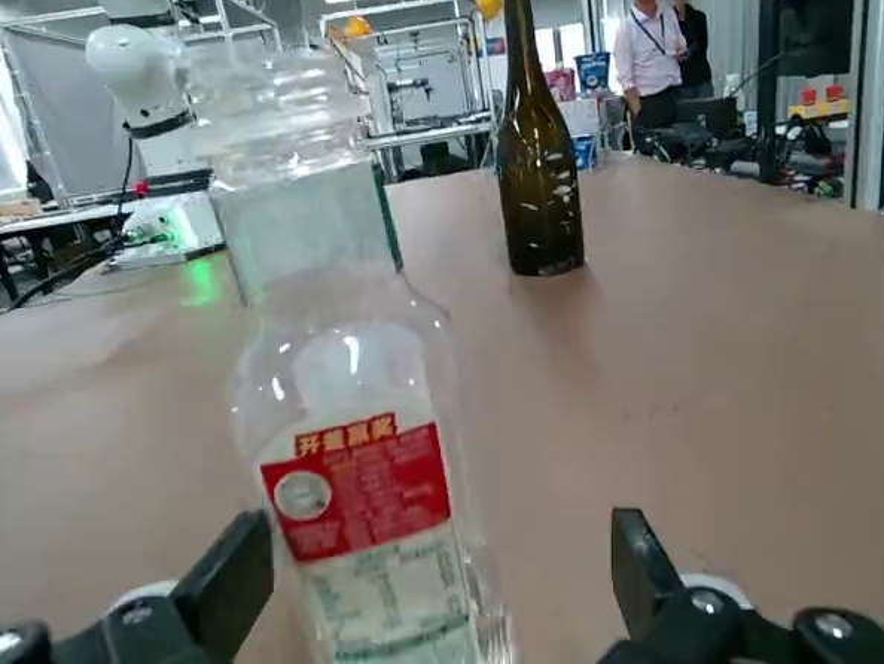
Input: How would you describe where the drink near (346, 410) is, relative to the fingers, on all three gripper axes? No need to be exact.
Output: Estimate: 22 mm left, 34 mm up and 20 mm back.
